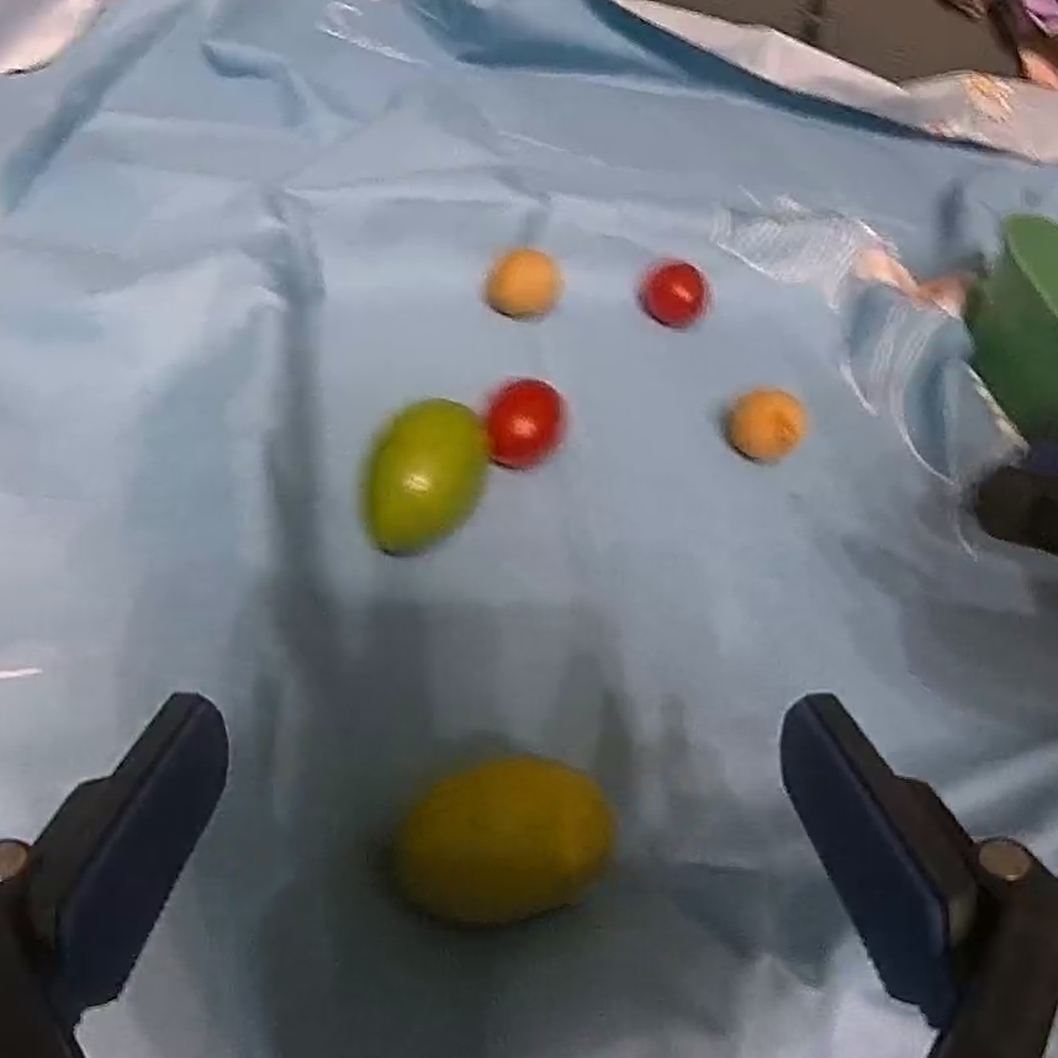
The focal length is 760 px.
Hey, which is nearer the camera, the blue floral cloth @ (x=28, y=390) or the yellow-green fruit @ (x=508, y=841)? The yellow-green fruit.
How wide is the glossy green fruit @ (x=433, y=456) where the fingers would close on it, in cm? ~3.3 cm.
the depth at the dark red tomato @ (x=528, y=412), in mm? ~226 mm.
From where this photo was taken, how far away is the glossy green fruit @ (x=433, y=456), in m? ~0.196 m.
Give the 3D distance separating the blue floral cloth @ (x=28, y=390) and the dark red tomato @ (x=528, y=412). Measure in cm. ~16.4 cm.
